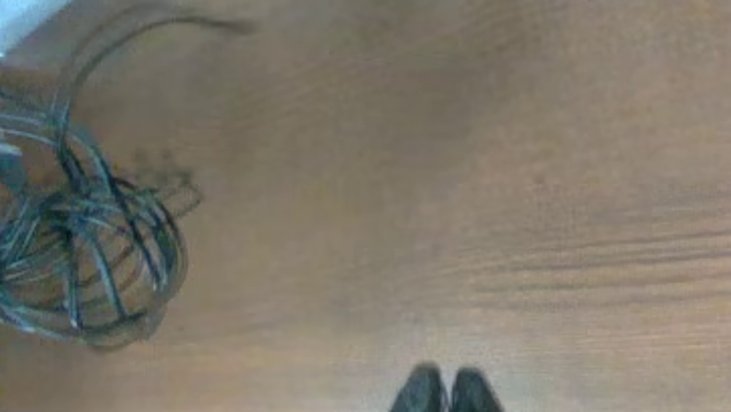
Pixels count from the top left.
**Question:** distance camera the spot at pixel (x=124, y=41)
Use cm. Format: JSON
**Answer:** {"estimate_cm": 72.9}

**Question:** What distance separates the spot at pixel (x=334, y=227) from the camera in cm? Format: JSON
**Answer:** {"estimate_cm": 49.1}

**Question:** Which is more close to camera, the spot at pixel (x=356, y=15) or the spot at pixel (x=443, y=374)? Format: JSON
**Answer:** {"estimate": "spot at pixel (x=443, y=374)"}

